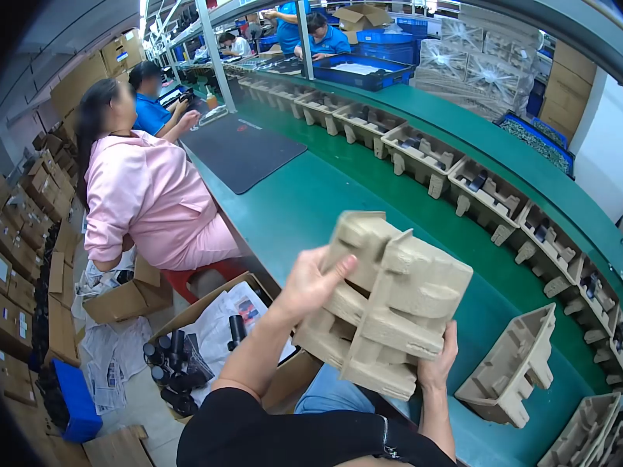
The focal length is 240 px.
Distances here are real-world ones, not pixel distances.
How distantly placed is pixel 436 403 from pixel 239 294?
807 millimetres

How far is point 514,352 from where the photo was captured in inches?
11.55

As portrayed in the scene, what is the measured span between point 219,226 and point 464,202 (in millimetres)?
819

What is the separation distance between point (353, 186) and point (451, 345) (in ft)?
1.604

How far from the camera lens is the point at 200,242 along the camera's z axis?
2.695ft

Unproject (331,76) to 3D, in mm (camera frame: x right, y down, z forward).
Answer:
(104, -962, 1228)

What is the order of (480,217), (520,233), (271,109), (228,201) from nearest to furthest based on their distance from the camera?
(520,233) < (480,217) < (228,201) < (271,109)

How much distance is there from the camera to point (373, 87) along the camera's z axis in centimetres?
100.8

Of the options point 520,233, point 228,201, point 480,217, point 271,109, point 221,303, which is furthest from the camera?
point 271,109

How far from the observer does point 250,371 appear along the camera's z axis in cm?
30.1

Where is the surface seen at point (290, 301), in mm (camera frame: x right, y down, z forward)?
(-27, 83, 281)

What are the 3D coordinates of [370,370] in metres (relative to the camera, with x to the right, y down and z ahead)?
(0.077, 0.188, 0.282)

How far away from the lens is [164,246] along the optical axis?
745mm

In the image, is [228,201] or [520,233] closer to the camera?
[520,233]

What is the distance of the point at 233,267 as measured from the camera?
1153mm

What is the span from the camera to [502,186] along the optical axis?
0.489 meters

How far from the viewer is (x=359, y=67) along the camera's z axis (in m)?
1.268

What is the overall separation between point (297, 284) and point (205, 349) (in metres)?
0.732

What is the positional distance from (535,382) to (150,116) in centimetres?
175.2

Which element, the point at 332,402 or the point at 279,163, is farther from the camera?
the point at 279,163

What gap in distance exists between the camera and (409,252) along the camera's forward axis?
255 mm

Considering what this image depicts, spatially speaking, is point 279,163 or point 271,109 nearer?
point 279,163

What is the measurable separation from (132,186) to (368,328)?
2.216 ft
